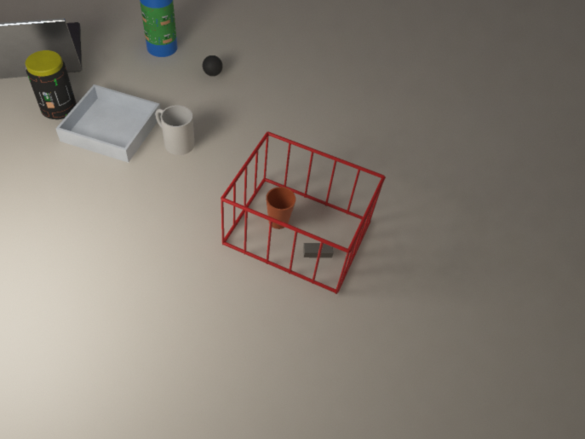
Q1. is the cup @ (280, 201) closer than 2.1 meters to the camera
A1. yes

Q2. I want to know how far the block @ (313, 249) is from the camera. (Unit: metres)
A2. It's roughly 1.20 meters from the lens.

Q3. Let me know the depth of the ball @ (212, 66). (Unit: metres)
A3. The camera is 1.50 meters from the ball @ (212, 66).

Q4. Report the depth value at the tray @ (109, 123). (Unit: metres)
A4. Approximately 1.40 meters.

